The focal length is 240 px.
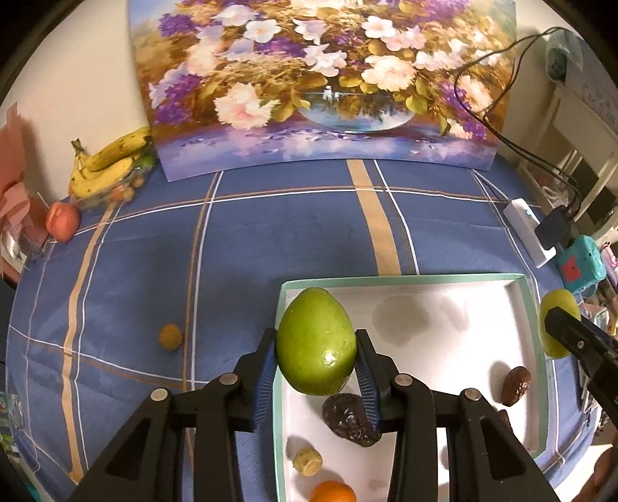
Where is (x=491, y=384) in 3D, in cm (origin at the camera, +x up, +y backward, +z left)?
(-12.2, -17.9, -19.3)

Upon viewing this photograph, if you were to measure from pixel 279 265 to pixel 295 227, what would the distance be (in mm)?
52

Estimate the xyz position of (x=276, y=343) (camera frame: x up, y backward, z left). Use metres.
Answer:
(-0.033, -0.104, 0.017)

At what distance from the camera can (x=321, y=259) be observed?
0.245m

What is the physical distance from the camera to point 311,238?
0.847 feet

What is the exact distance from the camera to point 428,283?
217mm

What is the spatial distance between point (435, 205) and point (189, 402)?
0.338 metres

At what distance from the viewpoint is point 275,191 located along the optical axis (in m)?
0.298

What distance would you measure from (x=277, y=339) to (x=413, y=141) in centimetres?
35.7

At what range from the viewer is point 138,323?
0.213 m

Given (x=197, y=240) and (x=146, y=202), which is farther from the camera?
(x=146, y=202)

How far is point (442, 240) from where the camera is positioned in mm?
259

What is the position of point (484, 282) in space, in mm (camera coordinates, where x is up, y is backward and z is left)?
(-13, -220, -198)

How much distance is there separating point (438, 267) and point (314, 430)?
0.211m

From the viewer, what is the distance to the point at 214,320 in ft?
0.718

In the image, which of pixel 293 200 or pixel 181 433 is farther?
pixel 293 200

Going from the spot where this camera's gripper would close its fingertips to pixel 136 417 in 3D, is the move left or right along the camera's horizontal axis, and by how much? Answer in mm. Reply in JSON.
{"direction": "left", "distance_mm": 56}

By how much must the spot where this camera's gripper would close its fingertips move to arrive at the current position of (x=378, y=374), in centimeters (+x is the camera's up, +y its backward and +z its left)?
(-0.4, 5.1, -2.5)

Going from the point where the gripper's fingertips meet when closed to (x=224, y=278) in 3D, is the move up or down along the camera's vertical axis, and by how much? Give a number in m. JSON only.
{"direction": "up", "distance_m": 0.027}

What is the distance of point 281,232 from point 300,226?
0.074ft

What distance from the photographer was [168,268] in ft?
0.801

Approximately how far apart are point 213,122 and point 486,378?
0.467m

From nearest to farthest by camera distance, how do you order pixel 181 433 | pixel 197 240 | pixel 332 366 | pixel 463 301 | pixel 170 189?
pixel 181 433 → pixel 332 366 → pixel 463 301 → pixel 197 240 → pixel 170 189

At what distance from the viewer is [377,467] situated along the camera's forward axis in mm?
152

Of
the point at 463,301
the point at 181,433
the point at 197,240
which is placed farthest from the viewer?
the point at 197,240

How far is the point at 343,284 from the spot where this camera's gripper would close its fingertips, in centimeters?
9.1

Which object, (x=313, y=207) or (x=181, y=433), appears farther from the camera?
(x=313, y=207)
